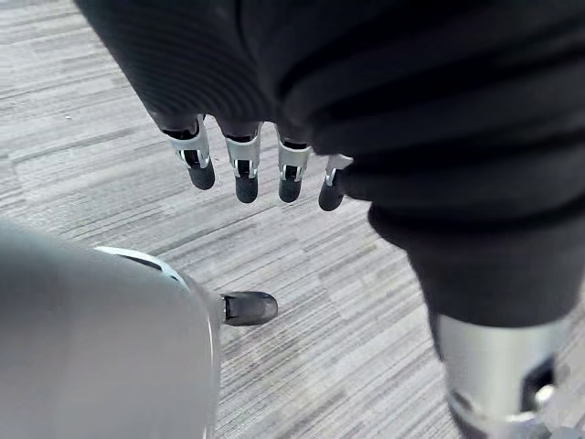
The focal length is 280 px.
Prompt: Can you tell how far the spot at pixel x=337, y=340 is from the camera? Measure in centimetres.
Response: 56.3 cm

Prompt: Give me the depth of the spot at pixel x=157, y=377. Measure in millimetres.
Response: 132 mm

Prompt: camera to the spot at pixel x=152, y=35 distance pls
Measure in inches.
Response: 2.6 in

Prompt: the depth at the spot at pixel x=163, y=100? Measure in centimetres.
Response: 10.0 cm

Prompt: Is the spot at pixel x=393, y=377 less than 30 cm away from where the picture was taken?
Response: no

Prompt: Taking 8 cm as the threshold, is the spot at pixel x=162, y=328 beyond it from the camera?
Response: yes

